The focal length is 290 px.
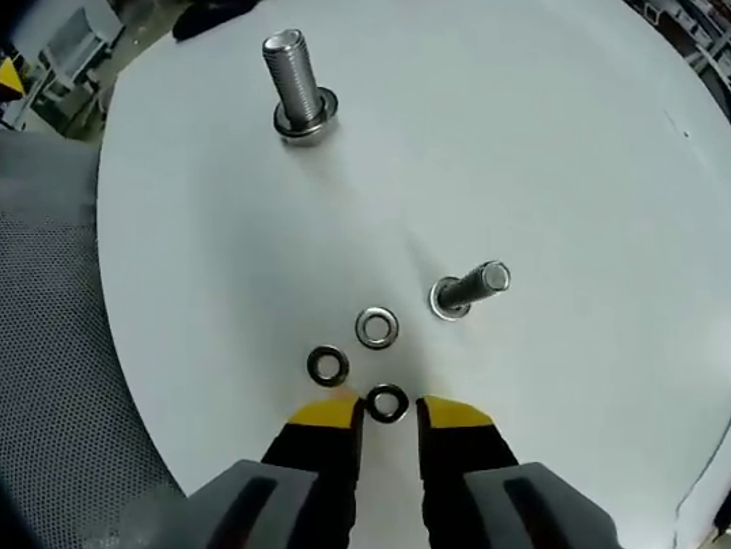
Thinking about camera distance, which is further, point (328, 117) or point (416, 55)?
point (416, 55)

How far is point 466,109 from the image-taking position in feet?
0.485

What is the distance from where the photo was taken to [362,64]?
0.161 meters

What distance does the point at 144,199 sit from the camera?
0.502ft

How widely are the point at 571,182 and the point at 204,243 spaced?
21.7cm

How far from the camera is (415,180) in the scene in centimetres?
14.0

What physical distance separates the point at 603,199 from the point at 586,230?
0.033 meters

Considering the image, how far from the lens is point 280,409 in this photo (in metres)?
0.123

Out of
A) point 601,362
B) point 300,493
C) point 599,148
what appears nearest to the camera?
point 300,493

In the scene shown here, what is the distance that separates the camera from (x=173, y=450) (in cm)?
12.0

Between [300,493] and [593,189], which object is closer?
[300,493]

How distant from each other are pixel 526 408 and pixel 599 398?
0.053m

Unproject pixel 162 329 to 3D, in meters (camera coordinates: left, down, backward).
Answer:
(0.118, 0.032, -0.134)

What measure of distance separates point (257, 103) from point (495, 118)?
15.5cm

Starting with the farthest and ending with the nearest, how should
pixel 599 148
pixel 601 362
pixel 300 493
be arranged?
pixel 599 148
pixel 601 362
pixel 300 493

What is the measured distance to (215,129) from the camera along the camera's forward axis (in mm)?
158

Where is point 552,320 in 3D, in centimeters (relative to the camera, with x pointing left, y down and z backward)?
(-9.4, 2.3, -12.2)

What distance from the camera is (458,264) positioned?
0.428 ft

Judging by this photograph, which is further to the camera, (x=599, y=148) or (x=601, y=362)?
(x=599, y=148)

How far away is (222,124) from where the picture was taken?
159 mm

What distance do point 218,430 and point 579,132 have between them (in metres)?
0.294

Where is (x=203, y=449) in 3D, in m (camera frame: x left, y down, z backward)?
(0.092, 0.098, -0.120)

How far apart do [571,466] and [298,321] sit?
17.4cm
